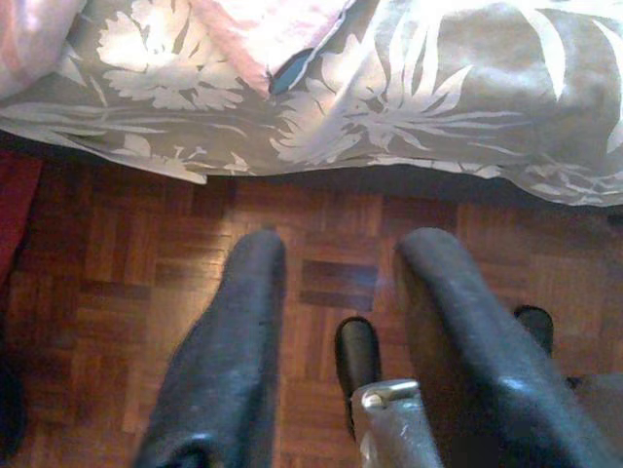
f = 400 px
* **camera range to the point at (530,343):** 0.061m
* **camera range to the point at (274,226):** 0.651m
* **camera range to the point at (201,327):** 0.064m
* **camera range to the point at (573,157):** 0.267m
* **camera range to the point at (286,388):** 0.640m
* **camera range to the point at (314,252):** 0.651m
